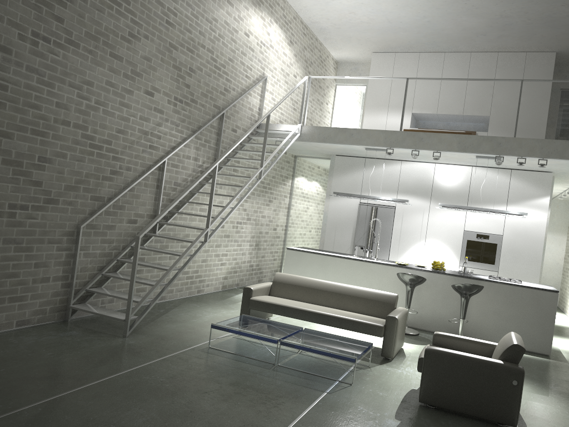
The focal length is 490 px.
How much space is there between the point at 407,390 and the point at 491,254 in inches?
211

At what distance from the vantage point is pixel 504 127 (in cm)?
1141

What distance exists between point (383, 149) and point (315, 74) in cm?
418

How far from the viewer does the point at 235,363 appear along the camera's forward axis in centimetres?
503

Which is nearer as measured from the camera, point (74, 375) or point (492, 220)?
point (74, 375)

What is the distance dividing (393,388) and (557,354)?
13.2 feet

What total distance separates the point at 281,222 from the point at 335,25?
15.3 ft

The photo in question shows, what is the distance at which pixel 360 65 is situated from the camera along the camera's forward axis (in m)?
13.6

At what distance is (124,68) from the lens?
619 cm

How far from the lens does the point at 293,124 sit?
1140 centimetres

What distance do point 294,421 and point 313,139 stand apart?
6.30 m

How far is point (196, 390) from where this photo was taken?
13.7 ft

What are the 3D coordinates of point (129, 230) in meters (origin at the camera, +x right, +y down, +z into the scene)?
(-2.09, 0.23, 6.64)

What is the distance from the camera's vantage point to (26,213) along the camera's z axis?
5.13 metres

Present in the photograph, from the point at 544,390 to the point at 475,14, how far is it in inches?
289

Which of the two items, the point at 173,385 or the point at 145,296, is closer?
the point at 173,385

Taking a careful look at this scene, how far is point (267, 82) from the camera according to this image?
992 centimetres

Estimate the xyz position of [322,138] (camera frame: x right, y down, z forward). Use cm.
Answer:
(71, -140, 924)

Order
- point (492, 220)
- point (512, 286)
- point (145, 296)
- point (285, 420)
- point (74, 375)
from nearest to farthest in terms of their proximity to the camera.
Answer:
point (285, 420) → point (74, 375) → point (145, 296) → point (512, 286) → point (492, 220)

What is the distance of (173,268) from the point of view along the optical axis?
6088 mm

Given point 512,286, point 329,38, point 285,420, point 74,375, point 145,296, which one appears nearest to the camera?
point 285,420

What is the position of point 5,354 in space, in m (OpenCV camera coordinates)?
(-2.50, 1.26, 4.42)
